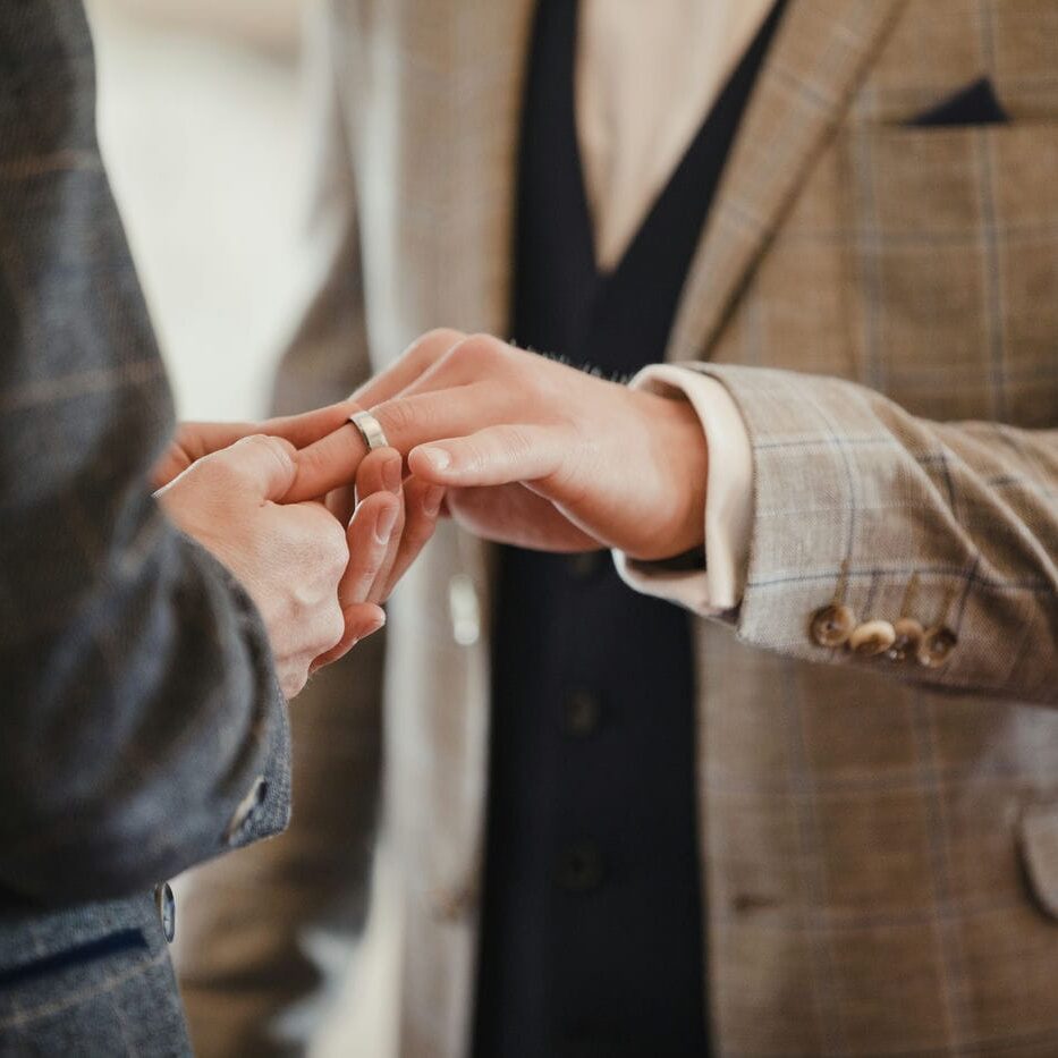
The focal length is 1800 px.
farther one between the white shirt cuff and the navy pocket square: The navy pocket square
